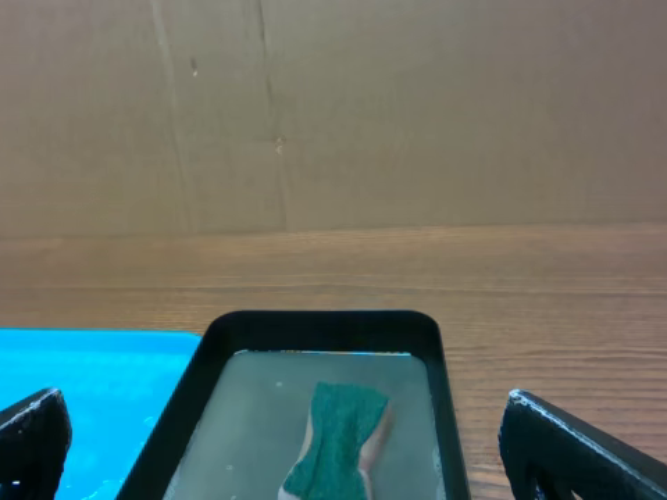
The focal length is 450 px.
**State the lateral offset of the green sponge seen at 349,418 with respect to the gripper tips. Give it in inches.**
1.7 in right.

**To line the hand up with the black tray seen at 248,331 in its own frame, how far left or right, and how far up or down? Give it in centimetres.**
Aligning the claw with the black tray seen at 248,331 in the gripper frame takes 3.2 cm left and 16.2 cm down.

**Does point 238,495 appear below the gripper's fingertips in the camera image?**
Yes.

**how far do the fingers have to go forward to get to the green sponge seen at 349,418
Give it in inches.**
5.9 in from the fingertips.

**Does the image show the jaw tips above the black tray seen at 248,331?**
No.

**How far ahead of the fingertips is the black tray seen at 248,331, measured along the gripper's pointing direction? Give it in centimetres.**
26.2 cm along the approach axis.

